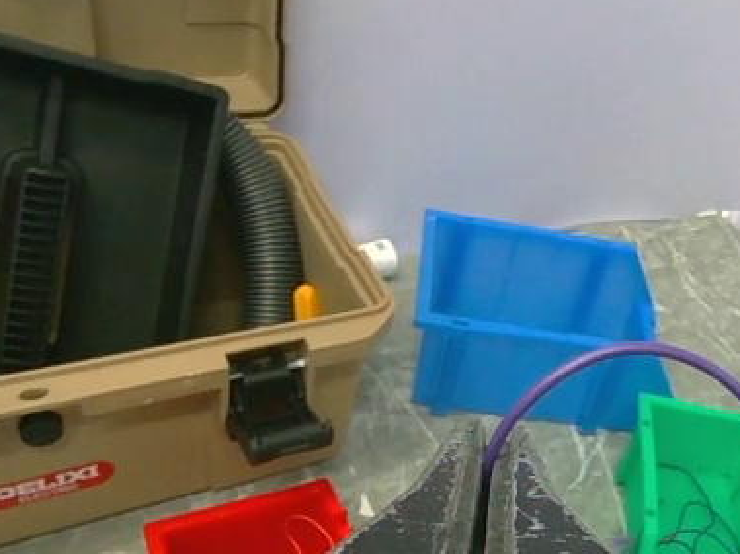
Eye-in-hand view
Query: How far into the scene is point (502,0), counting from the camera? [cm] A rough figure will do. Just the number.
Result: 76
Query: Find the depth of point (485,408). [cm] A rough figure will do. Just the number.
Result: 75
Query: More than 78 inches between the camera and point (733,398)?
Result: no
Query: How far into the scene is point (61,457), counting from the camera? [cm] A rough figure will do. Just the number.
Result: 56
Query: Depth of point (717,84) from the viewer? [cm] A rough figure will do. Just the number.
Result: 91
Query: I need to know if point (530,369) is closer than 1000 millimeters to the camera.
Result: yes
